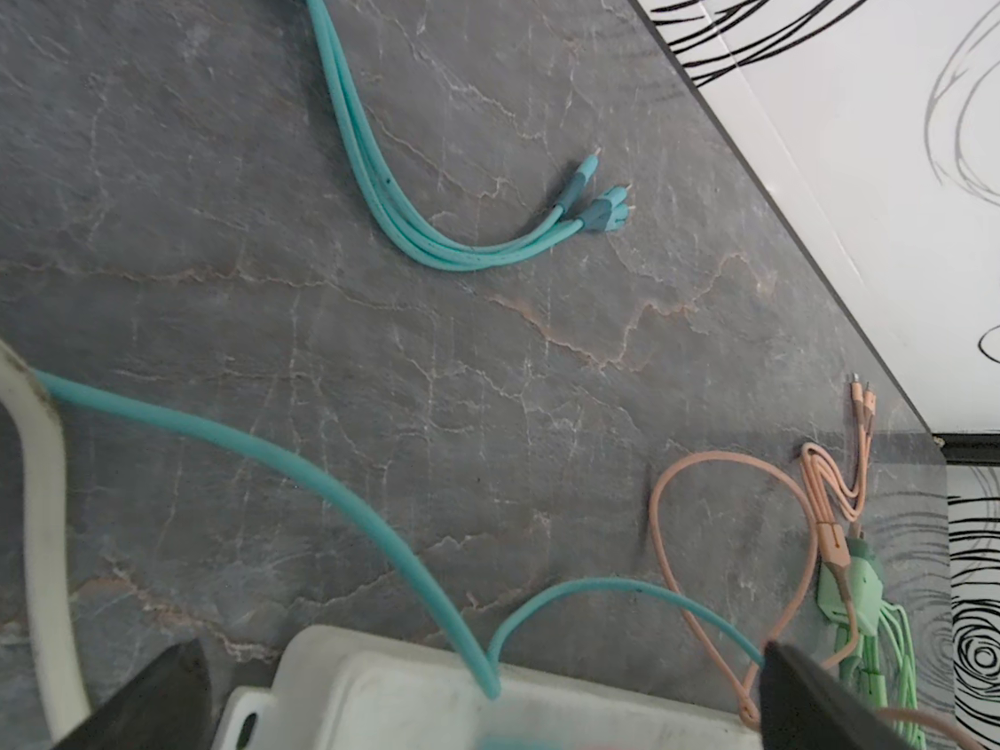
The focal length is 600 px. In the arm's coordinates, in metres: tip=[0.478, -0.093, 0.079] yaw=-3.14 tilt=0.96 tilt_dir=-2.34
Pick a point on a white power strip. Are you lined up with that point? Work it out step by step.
White power strip: pixel (375, 737)
Spot straight below the gripper: (277, 581)
Gap right in the image ≈ 0.010 m
Gap up in the image ≈ -0.027 m
Image right, in the arm's axes = (cos(yaw), sin(yaw)) = (cos(-3.14), sin(-3.14)) = (-1.000, -0.002)
Image up, in the arm's axes = (-sin(yaw), cos(yaw)) = (0.002, -1.000)
Move = gap right · image right + gap up · image up = 0.010 · (-1.000, -0.002) + (-0.027) · (0.002, -1.000) = (-0.010, 0.027) m
Goal = tip + move = (0.478, -0.093) + (-0.010, 0.027) = (0.468, -0.066) m
Distance to move = √((-0.010)² + 0.027²) = 0.029 m
Lined up (within 0.02 m)? 0.029 ≥ 0.02, so no
